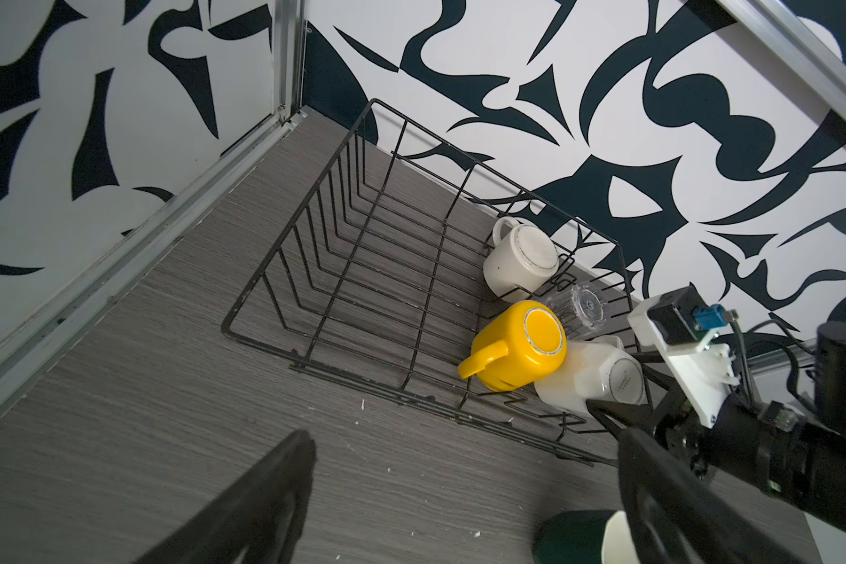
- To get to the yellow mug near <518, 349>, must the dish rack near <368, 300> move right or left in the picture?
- Right.
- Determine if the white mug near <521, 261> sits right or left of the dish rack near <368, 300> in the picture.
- Right.
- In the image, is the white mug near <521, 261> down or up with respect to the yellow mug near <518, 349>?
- Up.
